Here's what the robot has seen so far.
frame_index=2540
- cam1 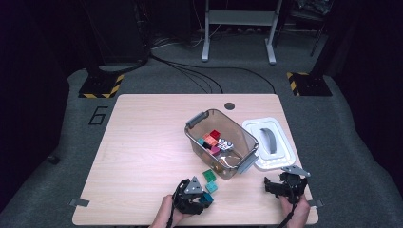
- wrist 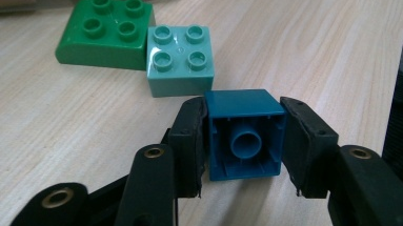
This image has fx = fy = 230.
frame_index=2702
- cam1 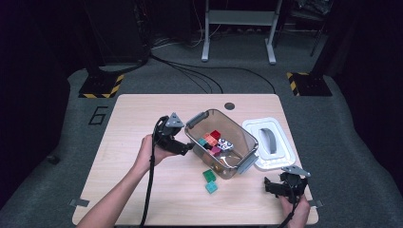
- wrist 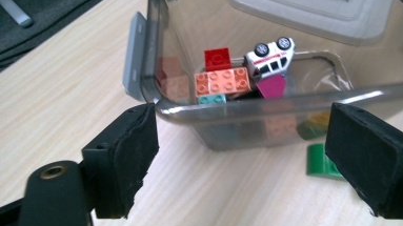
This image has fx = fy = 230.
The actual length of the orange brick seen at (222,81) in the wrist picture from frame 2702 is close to 6.5 cm.
